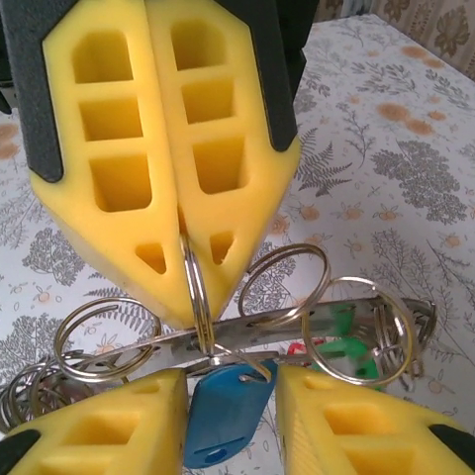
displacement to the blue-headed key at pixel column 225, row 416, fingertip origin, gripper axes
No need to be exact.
Left 0 cm; down 1 cm; back 0 cm
